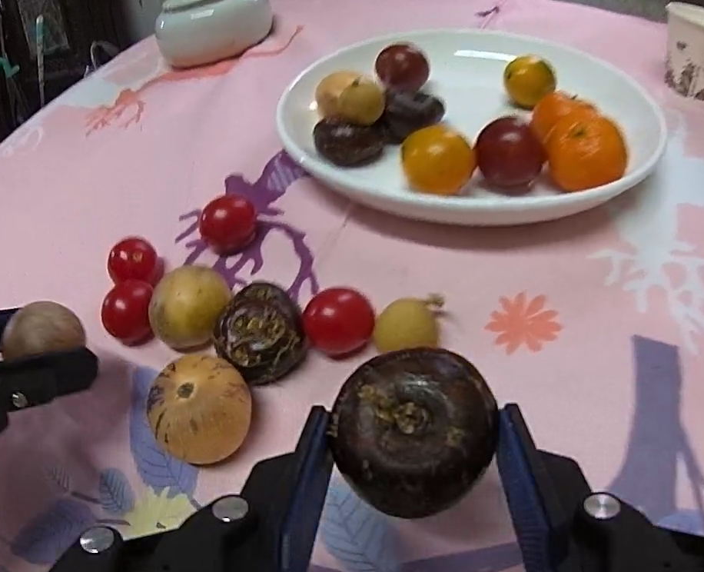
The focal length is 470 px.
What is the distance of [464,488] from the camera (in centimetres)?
10.2

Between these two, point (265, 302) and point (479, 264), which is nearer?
point (265, 302)

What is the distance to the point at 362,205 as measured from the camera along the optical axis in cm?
26.2

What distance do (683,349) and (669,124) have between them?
8.44 inches

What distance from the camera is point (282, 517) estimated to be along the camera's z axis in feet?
0.252

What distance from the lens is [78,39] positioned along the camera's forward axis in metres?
1.159

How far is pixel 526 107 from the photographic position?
0.312 m

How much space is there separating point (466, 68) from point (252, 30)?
254 mm

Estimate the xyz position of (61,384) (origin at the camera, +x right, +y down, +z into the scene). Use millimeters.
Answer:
(-111, 35, 152)

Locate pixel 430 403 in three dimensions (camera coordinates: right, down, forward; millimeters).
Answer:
(18, 27, 105)

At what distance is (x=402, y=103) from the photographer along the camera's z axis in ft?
0.910

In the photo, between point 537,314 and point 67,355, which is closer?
point 67,355

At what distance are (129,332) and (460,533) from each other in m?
0.173

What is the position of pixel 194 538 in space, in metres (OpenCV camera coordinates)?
(-0.028, 0.041, 0.068)

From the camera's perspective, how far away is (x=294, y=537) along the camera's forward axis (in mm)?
76

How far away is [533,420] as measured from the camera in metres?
0.167

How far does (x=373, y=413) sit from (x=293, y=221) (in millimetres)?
172

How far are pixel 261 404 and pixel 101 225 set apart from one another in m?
0.193

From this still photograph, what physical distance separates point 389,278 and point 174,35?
0.409 meters

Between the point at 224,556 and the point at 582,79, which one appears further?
the point at 582,79

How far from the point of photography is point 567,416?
0.541 ft

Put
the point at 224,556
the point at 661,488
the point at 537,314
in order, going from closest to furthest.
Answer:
the point at 224,556, the point at 661,488, the point at 537,314

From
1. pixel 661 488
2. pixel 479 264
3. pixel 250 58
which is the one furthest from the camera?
pixel 250 58
